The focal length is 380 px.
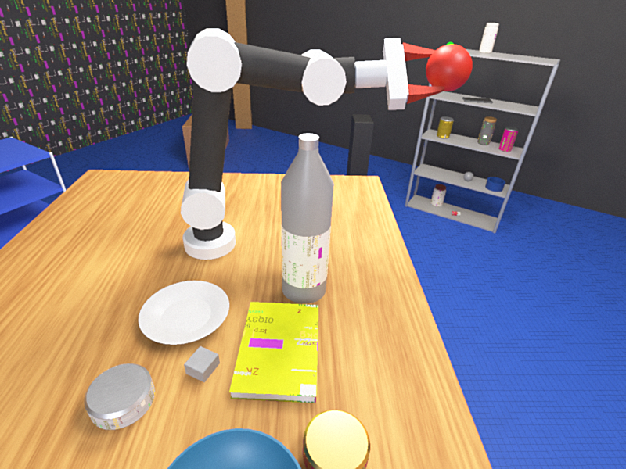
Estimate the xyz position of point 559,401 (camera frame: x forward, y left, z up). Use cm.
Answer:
(133.8, -87.7, -59.5)

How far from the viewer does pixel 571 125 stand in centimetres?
235.4

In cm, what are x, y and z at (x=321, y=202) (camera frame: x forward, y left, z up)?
(59.9, -1.4, 5.1)

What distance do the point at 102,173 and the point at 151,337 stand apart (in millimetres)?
733

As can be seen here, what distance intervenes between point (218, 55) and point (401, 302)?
544 mm

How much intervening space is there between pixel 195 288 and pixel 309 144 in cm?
35.9

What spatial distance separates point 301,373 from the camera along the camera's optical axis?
0.569 m

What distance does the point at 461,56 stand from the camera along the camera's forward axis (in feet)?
2.265

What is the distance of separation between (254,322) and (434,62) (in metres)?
0.581

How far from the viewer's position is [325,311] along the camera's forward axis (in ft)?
2.297

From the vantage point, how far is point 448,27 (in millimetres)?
2451

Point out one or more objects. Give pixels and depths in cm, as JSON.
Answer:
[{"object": "book", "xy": [278, 354], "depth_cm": 59.6}, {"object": "block", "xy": [202, 363], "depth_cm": 56.8}, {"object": "can", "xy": [336, 442], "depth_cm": 46.9}]

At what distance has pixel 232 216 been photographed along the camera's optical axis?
965 millimetres

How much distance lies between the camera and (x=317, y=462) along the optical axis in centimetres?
44.8

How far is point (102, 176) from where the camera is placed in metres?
1.124

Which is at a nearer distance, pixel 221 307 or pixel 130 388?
pixel 130 388

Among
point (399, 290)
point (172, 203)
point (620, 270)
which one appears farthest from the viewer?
point (620, 270)

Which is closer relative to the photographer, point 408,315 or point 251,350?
point 251,350
